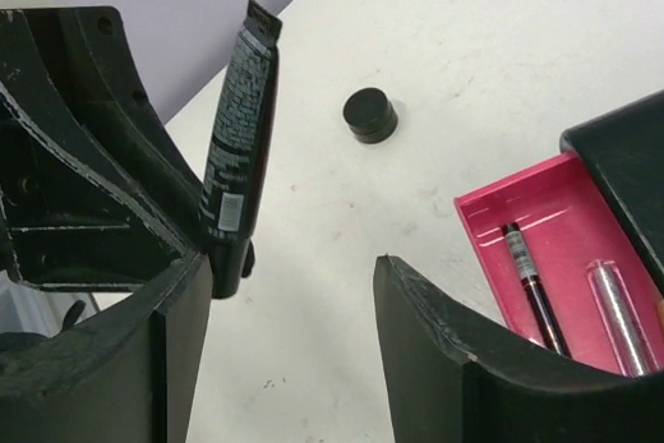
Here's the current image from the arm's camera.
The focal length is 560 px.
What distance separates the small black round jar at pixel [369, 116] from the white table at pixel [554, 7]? 20.6 centimetres.
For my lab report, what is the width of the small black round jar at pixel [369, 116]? 4.5 centimetres.
